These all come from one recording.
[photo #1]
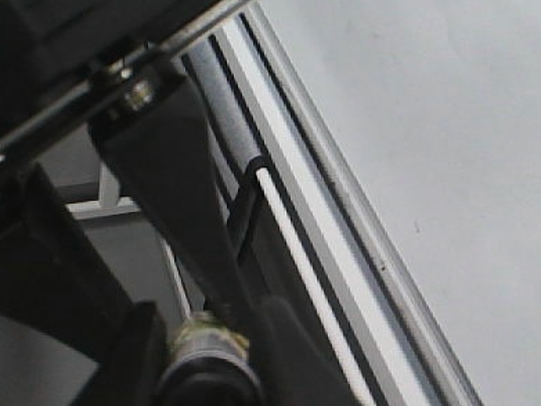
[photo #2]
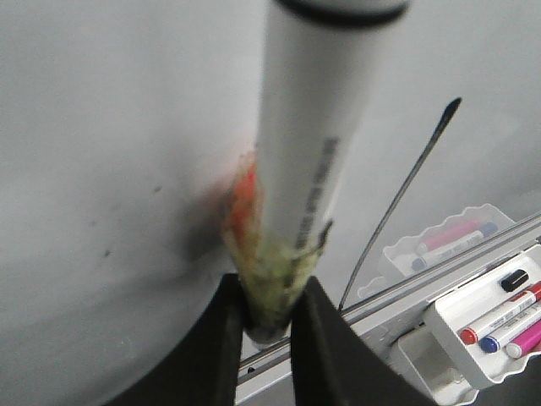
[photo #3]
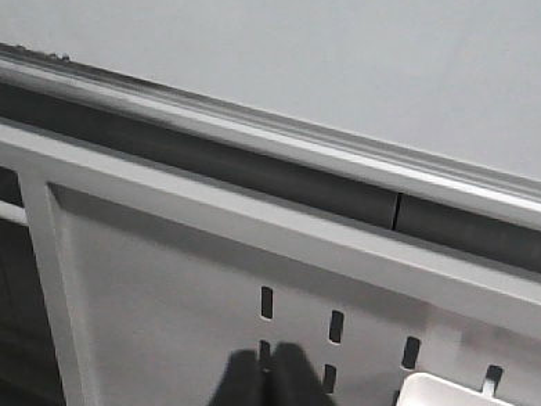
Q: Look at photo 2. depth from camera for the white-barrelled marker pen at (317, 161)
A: I'd estimate 7.9 cm.
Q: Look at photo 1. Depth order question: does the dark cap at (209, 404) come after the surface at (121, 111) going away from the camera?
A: No.
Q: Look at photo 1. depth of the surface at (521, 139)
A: About 27.7 cm from the camera.
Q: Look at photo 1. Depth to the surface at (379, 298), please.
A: It's about 41.2 cm away.
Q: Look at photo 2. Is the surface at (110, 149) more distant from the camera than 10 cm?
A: No.
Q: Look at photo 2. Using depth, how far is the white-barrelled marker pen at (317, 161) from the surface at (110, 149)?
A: Somewhere around 3.8 cm.
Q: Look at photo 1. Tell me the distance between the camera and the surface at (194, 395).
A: Depth: 8.6 cm.
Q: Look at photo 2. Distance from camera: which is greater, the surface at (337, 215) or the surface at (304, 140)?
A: The surface at (337, 215) is the farther one.
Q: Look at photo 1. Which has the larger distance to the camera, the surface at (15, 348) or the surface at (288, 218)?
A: The surface at (15, 348).
